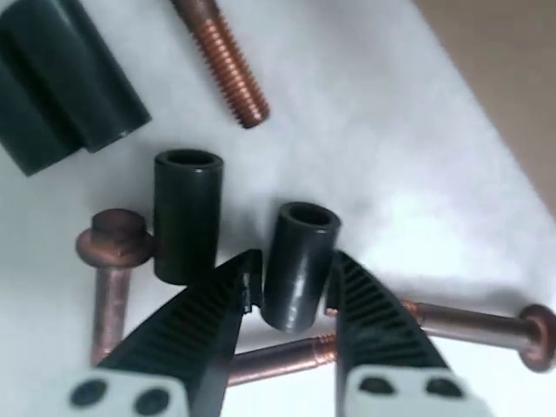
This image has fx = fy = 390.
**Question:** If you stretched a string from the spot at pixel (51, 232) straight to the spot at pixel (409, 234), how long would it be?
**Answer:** About 10.4 cm.

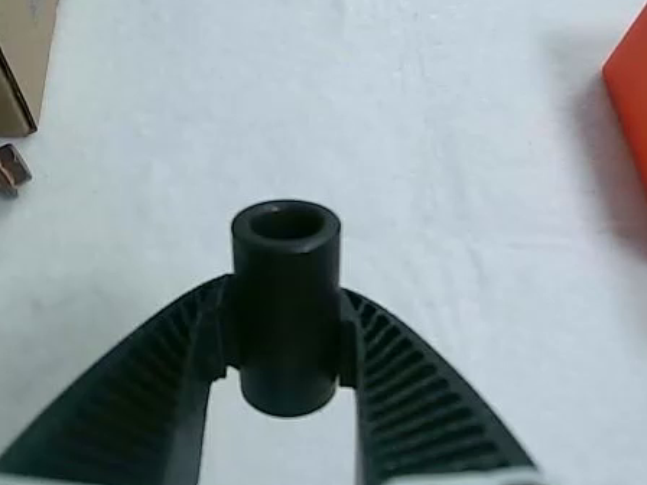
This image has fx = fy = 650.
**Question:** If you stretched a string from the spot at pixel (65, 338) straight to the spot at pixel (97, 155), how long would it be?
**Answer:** About 7.2 cm.

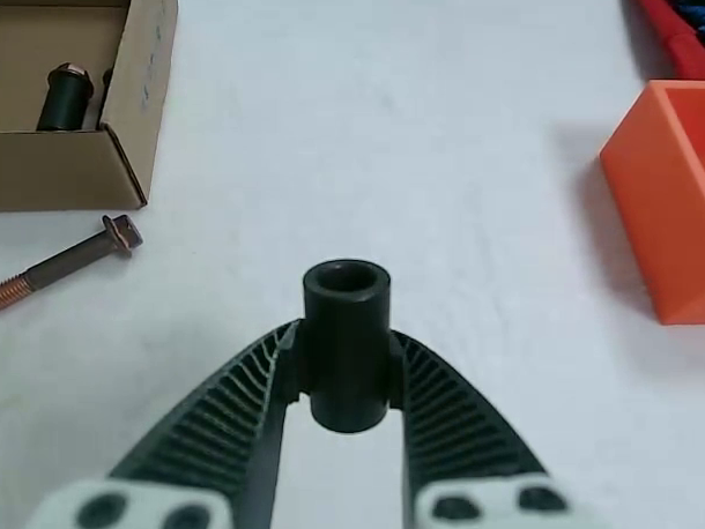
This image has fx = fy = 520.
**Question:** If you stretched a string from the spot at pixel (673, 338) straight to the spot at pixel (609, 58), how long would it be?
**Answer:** About 18.8 cm.

